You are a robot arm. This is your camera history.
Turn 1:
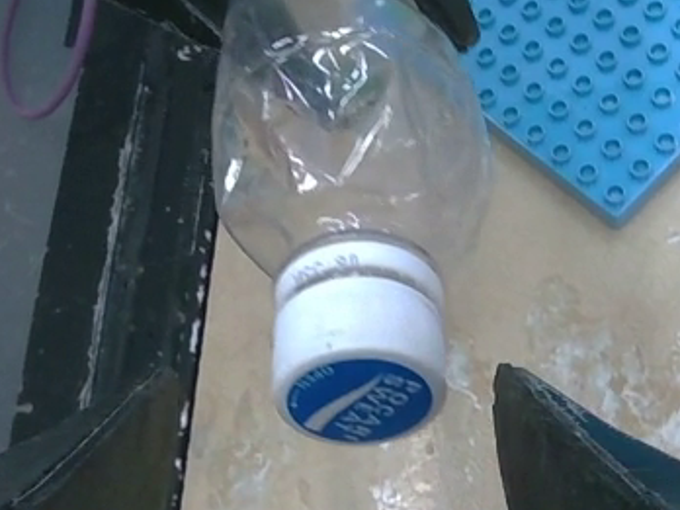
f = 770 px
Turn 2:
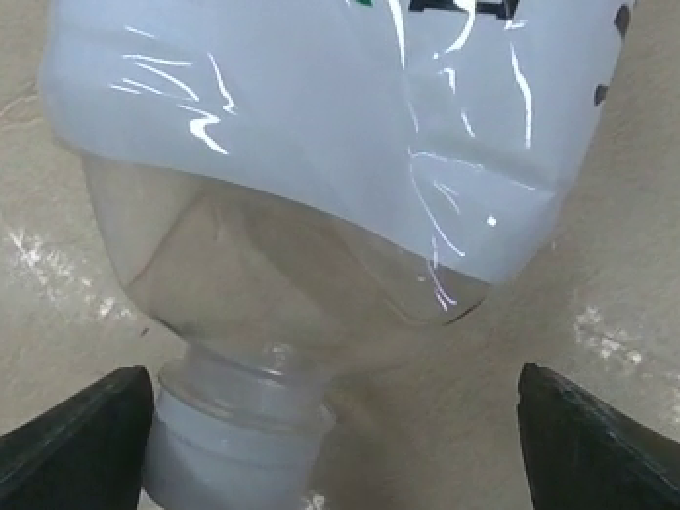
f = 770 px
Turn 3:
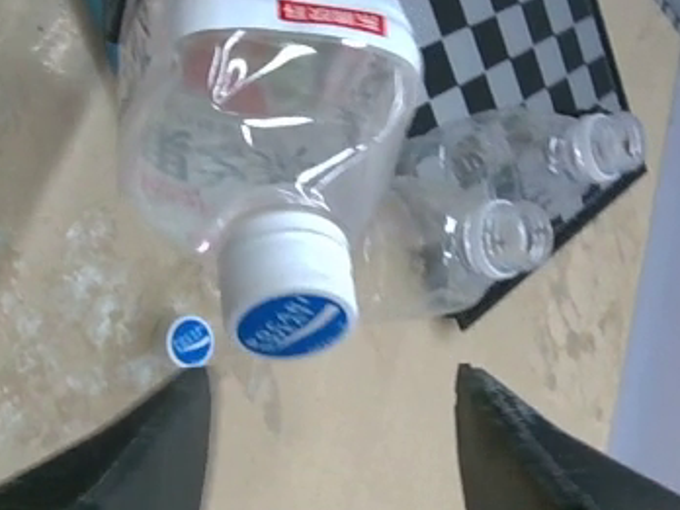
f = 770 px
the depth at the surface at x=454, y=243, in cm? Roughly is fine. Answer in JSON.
{"estimate_cm": 31}
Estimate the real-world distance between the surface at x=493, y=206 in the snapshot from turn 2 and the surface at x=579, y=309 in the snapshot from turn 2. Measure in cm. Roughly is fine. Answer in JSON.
{"estimate_cm": 7}
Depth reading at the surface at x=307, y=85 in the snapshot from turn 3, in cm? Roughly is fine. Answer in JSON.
{"estimate_cm": 18}
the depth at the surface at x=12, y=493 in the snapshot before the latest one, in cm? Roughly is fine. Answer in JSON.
{"estimate_cm": 9}
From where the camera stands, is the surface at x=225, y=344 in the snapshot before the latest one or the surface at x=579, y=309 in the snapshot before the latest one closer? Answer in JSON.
{"estimate": "surface at x=225, y=344 in the snapshot before the latest one"}
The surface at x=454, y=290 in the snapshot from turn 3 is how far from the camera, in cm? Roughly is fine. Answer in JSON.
{"estimate_cm": 32}
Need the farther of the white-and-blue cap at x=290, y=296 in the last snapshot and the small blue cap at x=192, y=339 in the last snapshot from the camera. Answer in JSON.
{"estimate": "small blue cap"}
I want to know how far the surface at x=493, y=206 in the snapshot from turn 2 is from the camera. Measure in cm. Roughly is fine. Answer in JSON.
{"estimate_cm": 10}
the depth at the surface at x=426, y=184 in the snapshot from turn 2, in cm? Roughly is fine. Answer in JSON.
{"estimate_cm": 10}
